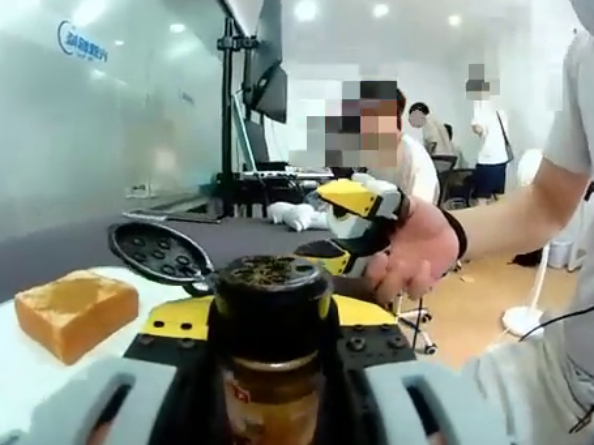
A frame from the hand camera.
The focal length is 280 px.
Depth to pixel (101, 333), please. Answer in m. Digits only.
0.169
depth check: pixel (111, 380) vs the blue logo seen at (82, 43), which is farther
blue logo seen at (82, 43)
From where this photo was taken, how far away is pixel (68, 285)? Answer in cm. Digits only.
18.7
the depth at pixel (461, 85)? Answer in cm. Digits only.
247.2
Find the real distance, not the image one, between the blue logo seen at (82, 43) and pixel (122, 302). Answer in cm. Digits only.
81.8
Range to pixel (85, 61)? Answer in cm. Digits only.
53.9
